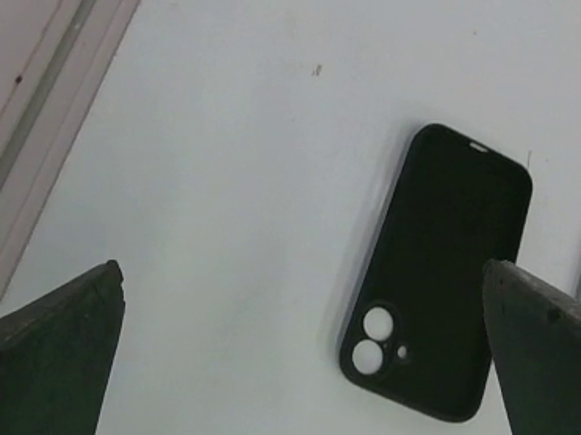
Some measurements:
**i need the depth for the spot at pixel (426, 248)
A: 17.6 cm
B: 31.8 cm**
B

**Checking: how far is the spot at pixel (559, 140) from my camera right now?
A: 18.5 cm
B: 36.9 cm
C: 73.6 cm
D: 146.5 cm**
B

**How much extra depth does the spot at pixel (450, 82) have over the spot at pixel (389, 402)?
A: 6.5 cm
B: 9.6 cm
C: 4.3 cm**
A

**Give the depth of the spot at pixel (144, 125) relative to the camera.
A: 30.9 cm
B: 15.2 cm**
A

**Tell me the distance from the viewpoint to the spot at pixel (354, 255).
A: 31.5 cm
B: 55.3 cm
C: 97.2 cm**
A

